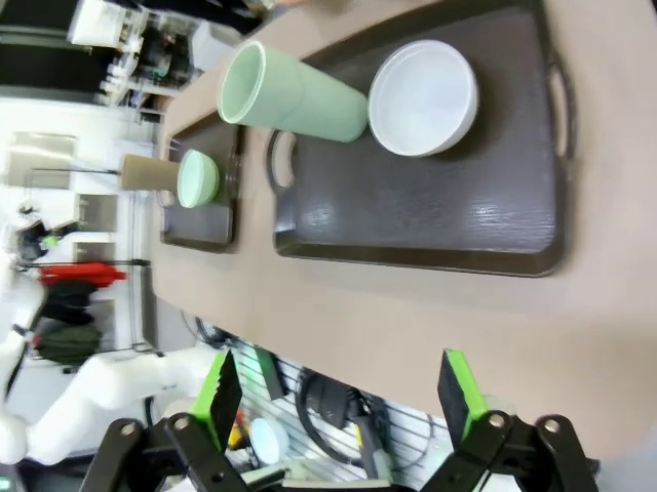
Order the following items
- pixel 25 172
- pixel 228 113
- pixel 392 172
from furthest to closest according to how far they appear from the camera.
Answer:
pixel 25 172
pixel 392 172
pixel 228 113

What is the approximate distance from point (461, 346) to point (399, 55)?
299 mm

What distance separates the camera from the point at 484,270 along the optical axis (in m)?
0.307

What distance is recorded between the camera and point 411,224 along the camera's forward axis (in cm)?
39.0

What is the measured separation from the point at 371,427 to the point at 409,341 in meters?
0.264

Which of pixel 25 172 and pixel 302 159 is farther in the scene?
pixel 25 172

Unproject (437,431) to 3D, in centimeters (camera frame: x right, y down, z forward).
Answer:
(16.9, 27.7, 52.4)

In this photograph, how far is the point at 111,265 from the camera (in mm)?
3541

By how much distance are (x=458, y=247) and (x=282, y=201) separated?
275 millimetres

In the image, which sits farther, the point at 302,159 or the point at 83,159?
the point at 83,159

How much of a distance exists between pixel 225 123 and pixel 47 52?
3880 millimetres

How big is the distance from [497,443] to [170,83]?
3.291 m

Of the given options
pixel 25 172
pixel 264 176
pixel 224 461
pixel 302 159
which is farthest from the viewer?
pixel 25 172

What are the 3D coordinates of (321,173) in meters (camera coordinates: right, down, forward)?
(-0.011, -0.107, 0.491)

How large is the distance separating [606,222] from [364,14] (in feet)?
1.310

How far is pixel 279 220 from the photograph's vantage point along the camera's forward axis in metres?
0.536

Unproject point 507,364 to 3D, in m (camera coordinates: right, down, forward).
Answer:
(0.167, 0.104, 0.315)

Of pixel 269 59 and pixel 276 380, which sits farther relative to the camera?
pixel 276 380

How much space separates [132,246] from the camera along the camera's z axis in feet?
12.293

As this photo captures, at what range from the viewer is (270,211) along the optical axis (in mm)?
587

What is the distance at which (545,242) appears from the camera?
28.7cm

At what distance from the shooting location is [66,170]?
314.3 cm

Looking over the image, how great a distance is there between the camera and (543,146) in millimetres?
284
